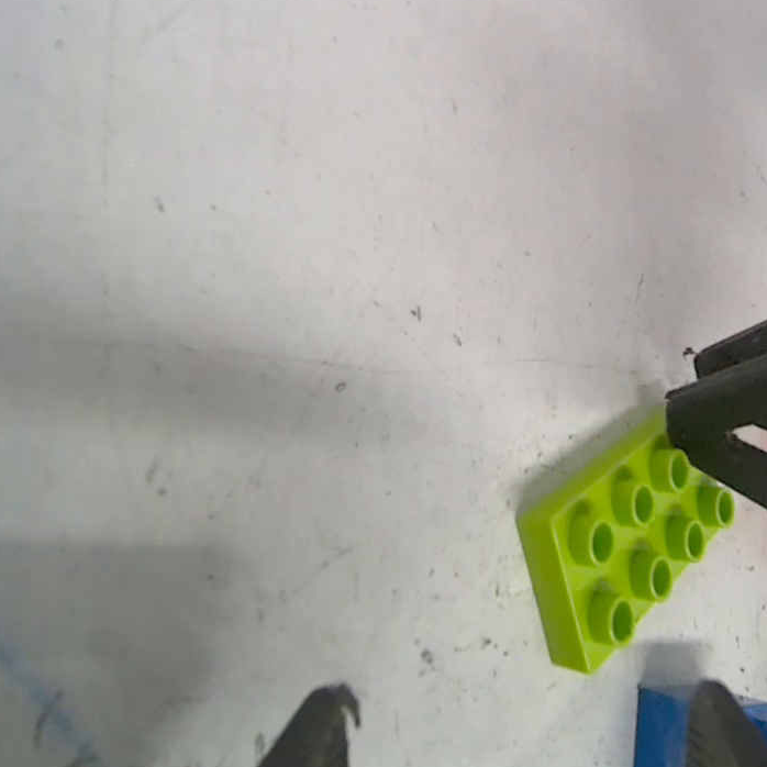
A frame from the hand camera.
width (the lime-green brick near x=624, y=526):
3cm
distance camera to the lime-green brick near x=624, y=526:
16cm
